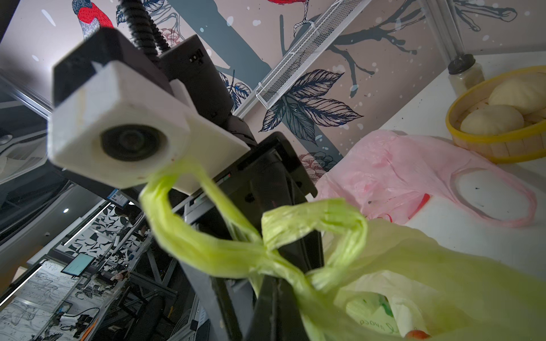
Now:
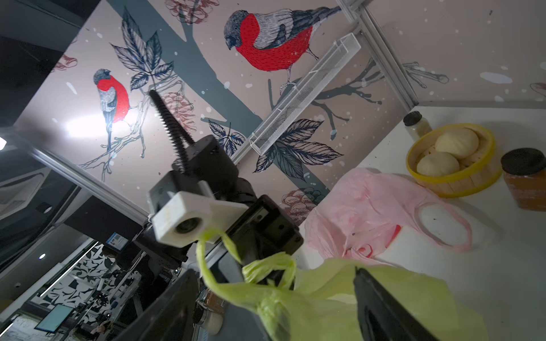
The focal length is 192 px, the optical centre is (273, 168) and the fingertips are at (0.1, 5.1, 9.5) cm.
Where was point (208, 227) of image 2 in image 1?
[180, 160]
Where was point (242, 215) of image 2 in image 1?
[240, 158]
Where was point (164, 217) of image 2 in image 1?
[73, 111]
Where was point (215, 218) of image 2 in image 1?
[194, 144]
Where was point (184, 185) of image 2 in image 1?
[133, 61]
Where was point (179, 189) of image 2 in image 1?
[116, 59]
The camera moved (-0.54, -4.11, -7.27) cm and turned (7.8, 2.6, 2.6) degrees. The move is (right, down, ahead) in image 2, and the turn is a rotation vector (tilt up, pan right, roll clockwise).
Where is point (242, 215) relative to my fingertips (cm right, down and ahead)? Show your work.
Same point in image 1: (240, 158)
Lens distortion: small, but non-square pixels can throw off triangulation
Depth by eye ≈ 20.5 cm
Right of the camera ≈ -3.4 cm
Down from the camera ≈ 4.7 cm
From the fingertips = (right, down, depth) - fingertips = (-3.4, 4.7, 20.5) - (0.1, 5.1, 9.5) = (-3.5, -0.4, 11.0) cm
If I closed now, would that point be between the fingertips? no
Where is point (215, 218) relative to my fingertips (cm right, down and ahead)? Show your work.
Same point in image 1: (194, 144)
Lens distortion: small
With the camera's turn undone = (194, 144) rotated by (-7.8, -2.6, -2.6) degrees = (184, 174)
Parallax in y = 174 - 218 = -44 px
Pixels from centre = 174 - 168 = 6 px
Depth = (focal length * move down - pixels from centre * move ahead) / parallax = (192 * (-4.11) - 6 * (-7.27)) / (-44) = (-789.12 - (-43.62)) / (-44) = -745.5 / (-44) = 16.9 cm
Right of the camera ≈ -5.2 cm
Down from the camera ≈ 4.1 cm
From the fingertips = (right, down, depth) - fingertips = (-5.2, 4.1, 16.9) - (0.1, 5.1, 9.5) = (-5.3, -1.0, 7.4) cm
If I closed now, would that point be between the fingertips? no
